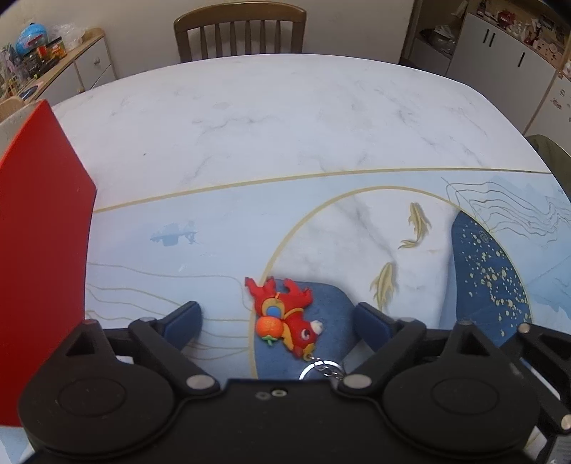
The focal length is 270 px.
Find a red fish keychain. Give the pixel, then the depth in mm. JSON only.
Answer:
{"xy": [283, 317], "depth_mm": 149}

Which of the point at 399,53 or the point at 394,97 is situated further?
the point at 399,53

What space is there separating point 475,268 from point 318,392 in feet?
0.65

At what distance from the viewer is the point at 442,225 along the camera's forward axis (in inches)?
7.88

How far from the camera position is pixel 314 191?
211 millimetres

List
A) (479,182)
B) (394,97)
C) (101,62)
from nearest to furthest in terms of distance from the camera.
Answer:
(479,182)
(394,97)
(101,62)

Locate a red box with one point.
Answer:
[40, 250]

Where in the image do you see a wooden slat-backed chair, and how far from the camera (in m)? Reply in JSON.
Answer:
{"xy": [240, 34], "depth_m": 0.735}

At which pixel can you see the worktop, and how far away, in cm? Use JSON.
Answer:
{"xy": [285, 117], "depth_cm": 26.4}

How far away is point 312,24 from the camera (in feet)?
2.60

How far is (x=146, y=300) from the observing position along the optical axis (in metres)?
0.16

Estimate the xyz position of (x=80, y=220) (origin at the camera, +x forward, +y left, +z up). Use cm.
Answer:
(17.0, 16.1, 1.9)

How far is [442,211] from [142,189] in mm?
268

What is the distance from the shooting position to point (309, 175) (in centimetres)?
22.0

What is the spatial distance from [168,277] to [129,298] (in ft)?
0.11

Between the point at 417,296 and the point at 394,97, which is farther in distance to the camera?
the point at 394,97

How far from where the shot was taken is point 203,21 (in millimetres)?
628

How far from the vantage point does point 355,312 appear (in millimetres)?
147

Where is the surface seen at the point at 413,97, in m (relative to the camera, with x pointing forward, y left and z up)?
(0.320, -0.200, 0.221)

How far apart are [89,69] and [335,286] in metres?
0.96

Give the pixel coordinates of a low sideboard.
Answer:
[76, 61]

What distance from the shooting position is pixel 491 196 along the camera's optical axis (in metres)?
0.23
